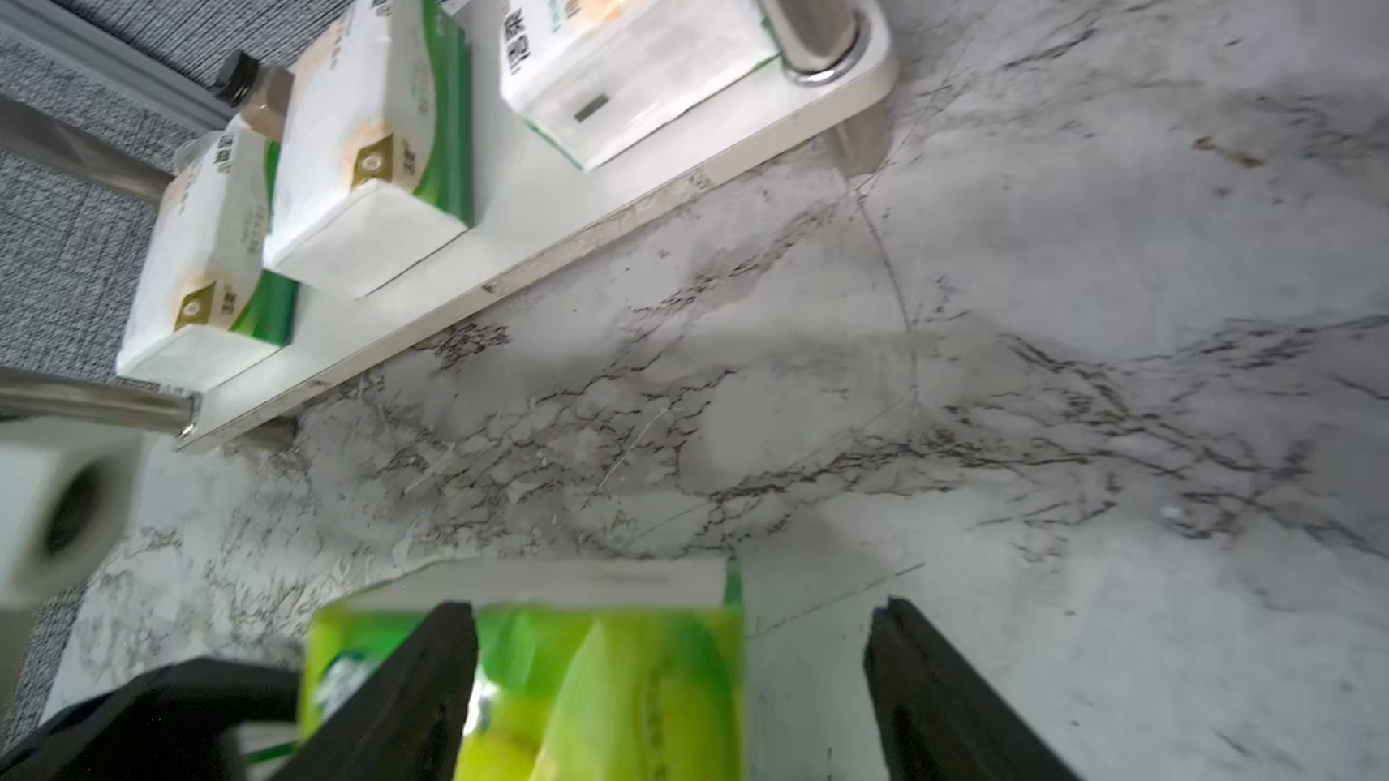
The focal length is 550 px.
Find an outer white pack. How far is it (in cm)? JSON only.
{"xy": [375, 202], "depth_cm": 24.1}
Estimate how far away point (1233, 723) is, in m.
0.144
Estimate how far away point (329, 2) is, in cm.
56.7
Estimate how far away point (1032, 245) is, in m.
0.201
